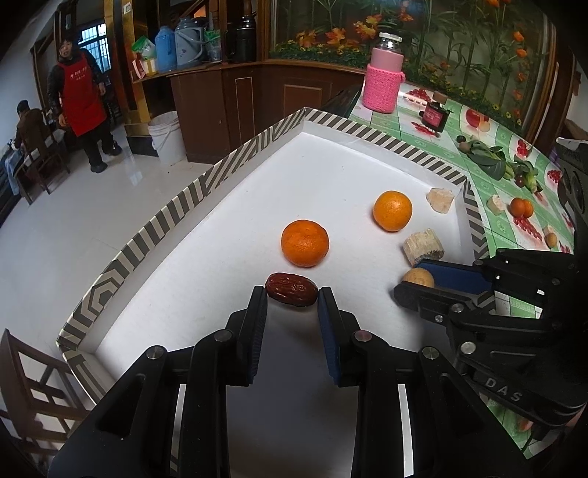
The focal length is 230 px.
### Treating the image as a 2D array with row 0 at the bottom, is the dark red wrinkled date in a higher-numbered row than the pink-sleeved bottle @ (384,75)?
No.

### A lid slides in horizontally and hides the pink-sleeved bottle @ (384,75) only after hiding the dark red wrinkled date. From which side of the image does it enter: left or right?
Left.

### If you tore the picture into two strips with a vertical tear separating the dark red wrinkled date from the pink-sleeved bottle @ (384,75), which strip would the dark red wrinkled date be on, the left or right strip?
Left.

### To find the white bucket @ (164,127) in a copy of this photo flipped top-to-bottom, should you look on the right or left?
Left.

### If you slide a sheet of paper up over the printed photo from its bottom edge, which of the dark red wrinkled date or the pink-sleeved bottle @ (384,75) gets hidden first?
The dark red wrinkled date.

